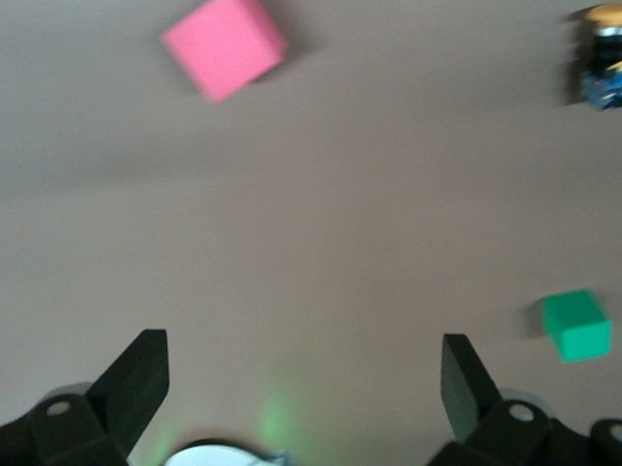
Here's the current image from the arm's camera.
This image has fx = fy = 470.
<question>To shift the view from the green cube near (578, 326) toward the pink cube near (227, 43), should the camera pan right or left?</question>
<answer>Left.</answer>
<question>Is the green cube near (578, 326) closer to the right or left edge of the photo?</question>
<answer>Right.</answer>
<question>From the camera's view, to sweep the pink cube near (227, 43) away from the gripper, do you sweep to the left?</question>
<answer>Yes.</answer>
